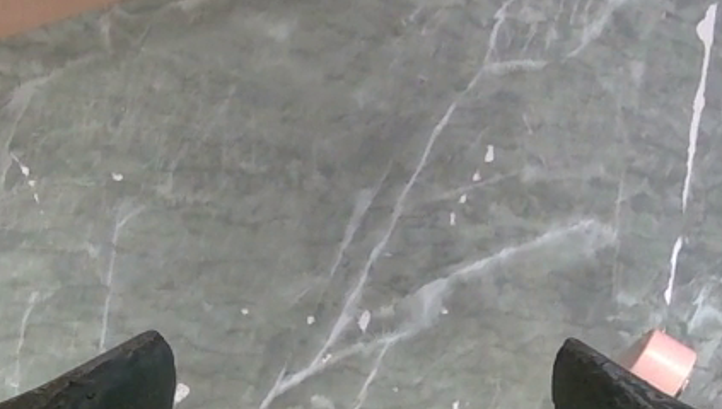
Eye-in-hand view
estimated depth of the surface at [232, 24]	25.8 cm
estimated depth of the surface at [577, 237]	30.0 cm
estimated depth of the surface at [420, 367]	26.7 cm
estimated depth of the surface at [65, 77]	23.6 cm
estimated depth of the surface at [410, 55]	28.2 cm
